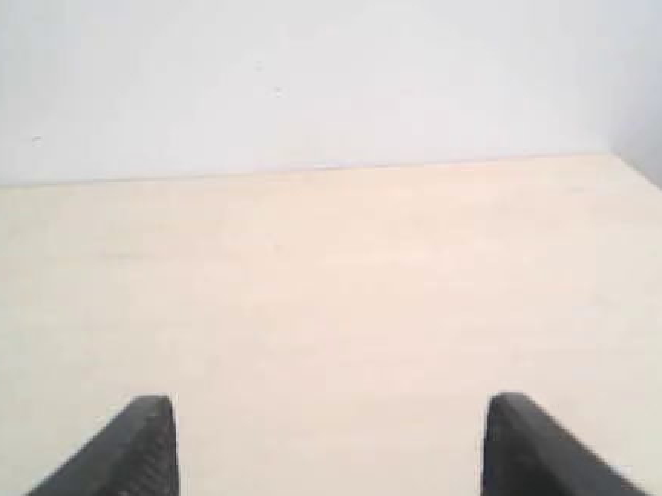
the surface at [644, 282] depth estimate ... 54.8 centimetres
closer to camera (the surface at [645, 319] vs the surface at [635, 400]) ... The surface at [635, 400]
measured distance the surface at [635, 400] to the surface at [465, 372] ... 9.5 centimetres
spatial distance the surface at [645, 319] to the surface at [422, 424] ... 19.2 centimetres
the surface at [55, 123] farther than the surface at [60, 463] by ... 27.3 centimetres
the surface at [422, 424] distance from viewpoint ... 41.0 centimetres
the surface at [465, 372] distance from lens ... 45.1 centimetres
measured distance the surface at [60, 463] to the surface at [55, 123] ... 36.3 centimetres
